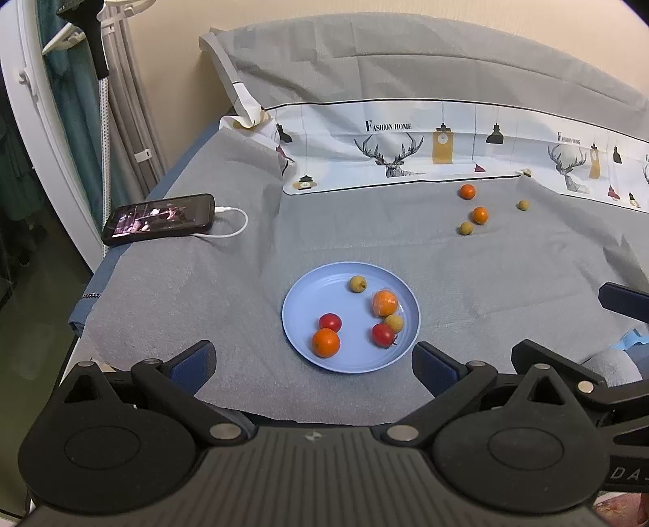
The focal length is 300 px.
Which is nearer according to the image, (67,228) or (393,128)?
(393,128)

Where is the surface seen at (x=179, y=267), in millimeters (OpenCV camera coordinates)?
(-162, -5, 331)

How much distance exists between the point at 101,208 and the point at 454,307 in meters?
1.045

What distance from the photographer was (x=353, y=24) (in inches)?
22.52

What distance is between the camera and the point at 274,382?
1.104ft

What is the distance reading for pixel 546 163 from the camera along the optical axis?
70.6cm

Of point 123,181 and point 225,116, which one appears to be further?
point 123,181

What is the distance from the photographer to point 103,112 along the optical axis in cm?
52.9

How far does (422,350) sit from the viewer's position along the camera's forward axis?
130mm

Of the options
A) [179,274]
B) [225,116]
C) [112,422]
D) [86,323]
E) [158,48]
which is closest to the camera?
[112,422]

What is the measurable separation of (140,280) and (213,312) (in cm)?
9.4

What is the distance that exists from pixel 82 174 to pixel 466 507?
1084 millimetres

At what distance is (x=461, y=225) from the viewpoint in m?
0.578

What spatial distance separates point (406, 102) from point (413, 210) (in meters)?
0.306

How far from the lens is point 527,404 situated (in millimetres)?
61

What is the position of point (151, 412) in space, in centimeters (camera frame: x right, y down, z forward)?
(-4.1, 3.5, 6.1)

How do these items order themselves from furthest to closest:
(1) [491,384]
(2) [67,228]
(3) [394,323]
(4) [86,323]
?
(2) [67,228], (3) [394,323], (4) [86,323], (1) [491,384]

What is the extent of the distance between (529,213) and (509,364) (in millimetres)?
440

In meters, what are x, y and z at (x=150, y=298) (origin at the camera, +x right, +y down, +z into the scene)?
(-0.180, 0.029, 0.292)

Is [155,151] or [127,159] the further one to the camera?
[155,151]

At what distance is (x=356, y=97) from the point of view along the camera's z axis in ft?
2.202

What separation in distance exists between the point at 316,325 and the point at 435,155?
0.614 meters

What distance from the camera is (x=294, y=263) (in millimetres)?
529
